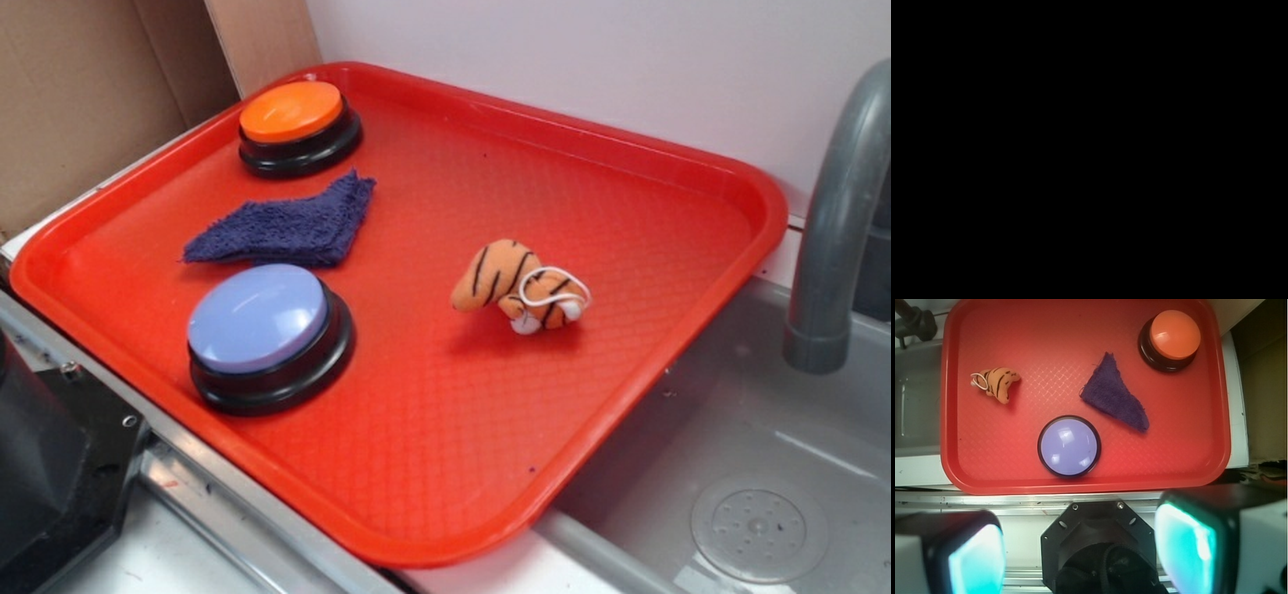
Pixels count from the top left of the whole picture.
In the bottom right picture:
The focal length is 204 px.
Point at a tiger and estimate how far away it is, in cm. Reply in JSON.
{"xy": [998, 382], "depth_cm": 26.3}
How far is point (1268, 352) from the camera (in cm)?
25.9
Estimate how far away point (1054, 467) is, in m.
0.26
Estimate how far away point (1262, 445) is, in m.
0.28
